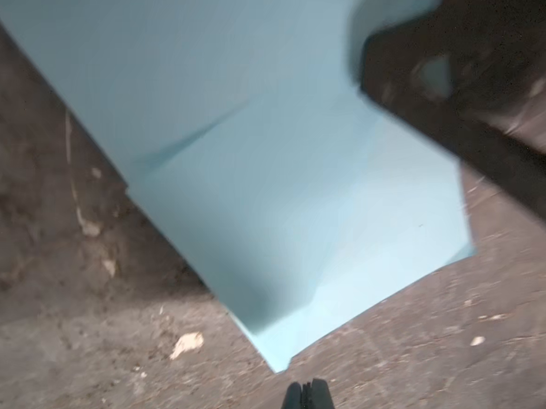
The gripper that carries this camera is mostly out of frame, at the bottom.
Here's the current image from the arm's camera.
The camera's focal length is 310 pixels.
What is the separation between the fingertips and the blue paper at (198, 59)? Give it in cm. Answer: I'd put it at 9.4 centimeters.
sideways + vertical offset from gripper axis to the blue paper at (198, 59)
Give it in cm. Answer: Go 2.6 centimeters to the left and 8.7 centimeters up.
